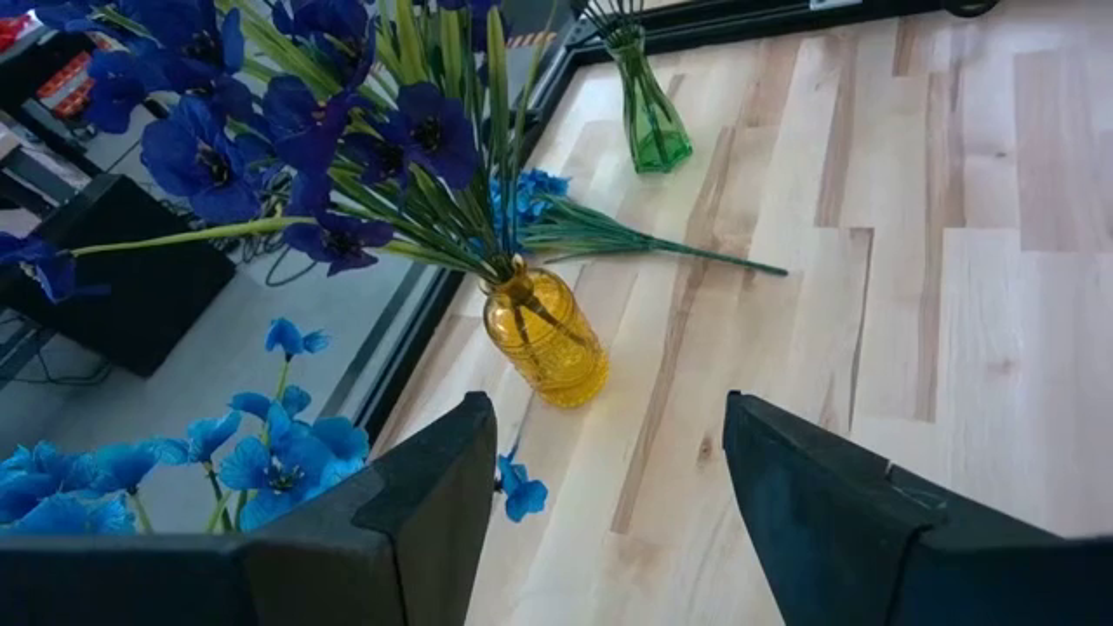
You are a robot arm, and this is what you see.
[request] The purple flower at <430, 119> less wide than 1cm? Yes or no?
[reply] No.
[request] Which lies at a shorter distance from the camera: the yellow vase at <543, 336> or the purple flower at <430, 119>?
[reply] purple flower
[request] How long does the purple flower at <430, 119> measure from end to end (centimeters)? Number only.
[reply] 3.7
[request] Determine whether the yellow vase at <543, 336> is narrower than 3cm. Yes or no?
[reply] No.
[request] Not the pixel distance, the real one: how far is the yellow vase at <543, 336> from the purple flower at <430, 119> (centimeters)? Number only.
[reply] 20.6
